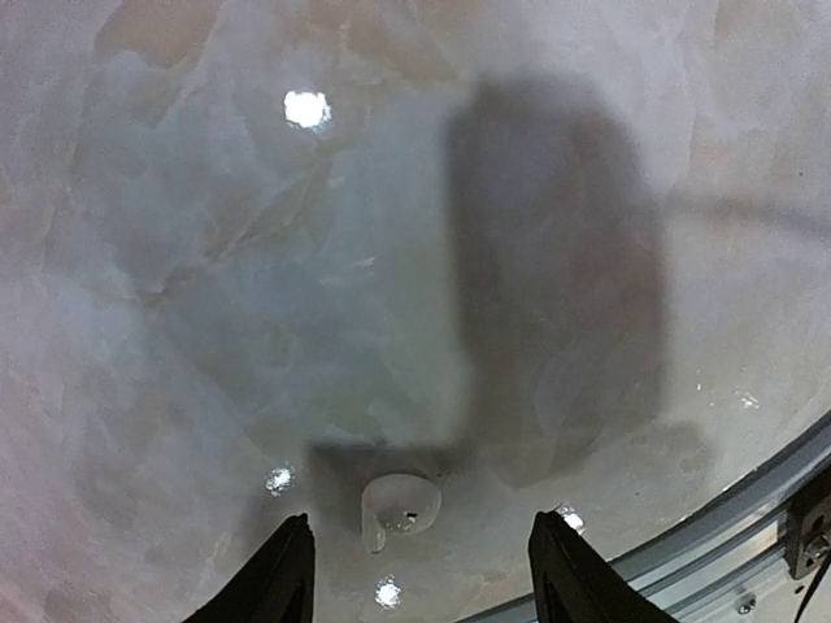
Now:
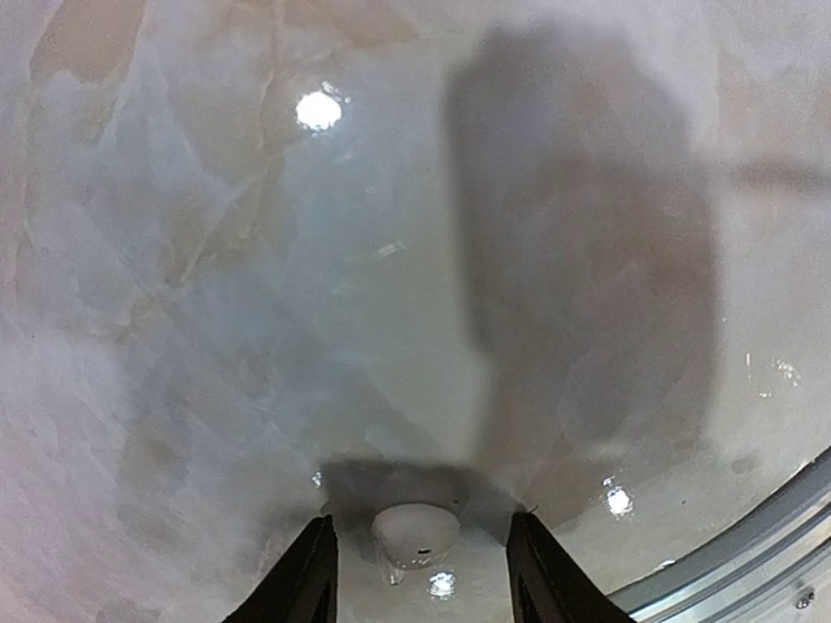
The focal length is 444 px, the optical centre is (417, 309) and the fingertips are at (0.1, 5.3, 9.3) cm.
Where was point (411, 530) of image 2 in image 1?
[398, 498]
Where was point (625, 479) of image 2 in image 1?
[586, 466]
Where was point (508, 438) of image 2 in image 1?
[490, 419]
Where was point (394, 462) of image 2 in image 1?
[389, 435]
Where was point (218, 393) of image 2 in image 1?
[239, 361]
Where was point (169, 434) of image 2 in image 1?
[183, 397]
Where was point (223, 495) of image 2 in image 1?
[225, 458]
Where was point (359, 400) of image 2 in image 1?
[367, 375]
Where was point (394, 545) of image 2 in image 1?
[381, 510]
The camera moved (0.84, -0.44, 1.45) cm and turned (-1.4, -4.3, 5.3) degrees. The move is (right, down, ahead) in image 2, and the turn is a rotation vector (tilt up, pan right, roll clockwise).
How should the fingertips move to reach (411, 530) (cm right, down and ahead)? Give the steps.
Same point in image 1: (398, 498)
Lens distortion: too large to triangulate
Depth ≈ 8.7 cm
Right of the camera ≈ -0.1 cm
Down from the camera ≈ 4.7 cm
Offset = (right, down, depth) - fingertips = (-0.1, 4.7, 8.7) - (0.1, 5.3, 9.3) = (-0.2, -0.6, -0.6) cm
If I closed now, would that point be between the fingertips? yes
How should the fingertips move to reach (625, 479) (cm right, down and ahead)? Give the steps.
Same point in image 1: (586, 466)
Lens distortion: too large to triangulate
Depth ≈ 8.7 cm
Right of the camera ≈ 4.6 cm
Down from the camera ≈ 3.8 cm
Offset = (right, down, depth) - fingertips = (4.6, 3.8, 8.7) - (0.1, 5.3, 9.3) = (4.5, -1.5, -0.6) cm
If I closed now, would that point be between the fingertips? maybe
